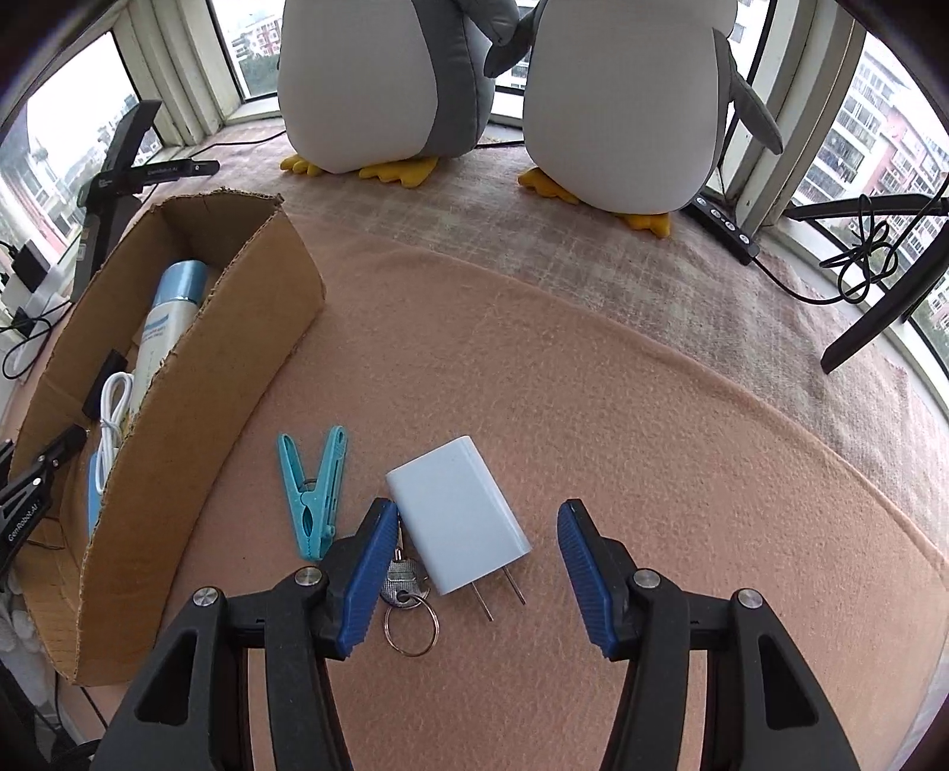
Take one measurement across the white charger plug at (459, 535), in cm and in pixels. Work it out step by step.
Actual size: about 3.4 cm
Edges: (419, 556), (511, 510)
Apparent size = sqrt((511 - 419)^2 + (556 - 510)^2) = 103 px
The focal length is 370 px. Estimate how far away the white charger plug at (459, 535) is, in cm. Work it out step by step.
Depth = focal length * actual size / apparent size = 370 * 3.4 / 103 = 12.2 cm
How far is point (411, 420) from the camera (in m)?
0.15
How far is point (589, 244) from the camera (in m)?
0.19
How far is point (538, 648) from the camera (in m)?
0.12
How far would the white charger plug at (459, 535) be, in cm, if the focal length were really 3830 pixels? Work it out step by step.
Depth = focal length * actual size / apparent size = 3830 * 3.4 / 103 = 126.4 cm
